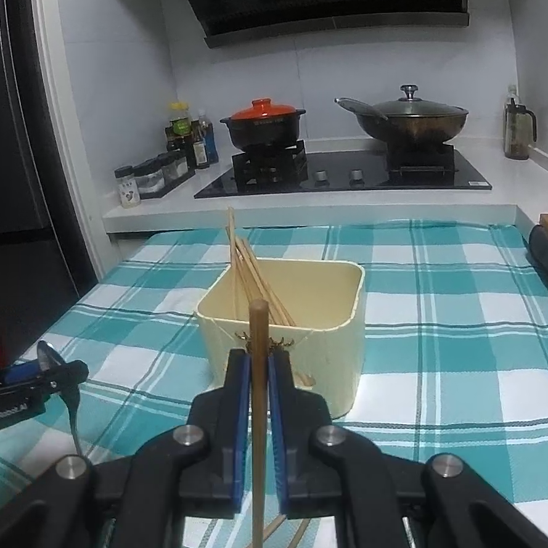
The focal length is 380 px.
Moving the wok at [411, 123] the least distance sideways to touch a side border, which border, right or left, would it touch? right
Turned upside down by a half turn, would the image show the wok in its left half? yes
